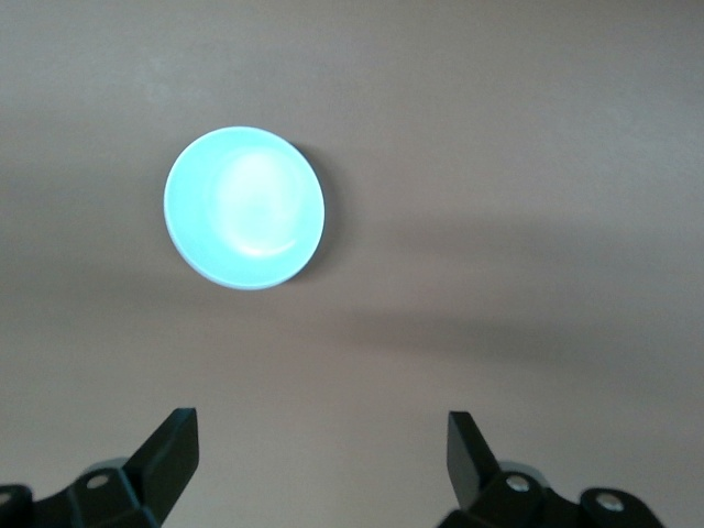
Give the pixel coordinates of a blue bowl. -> x=245, y=207
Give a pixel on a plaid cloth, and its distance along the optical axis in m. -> not in frame
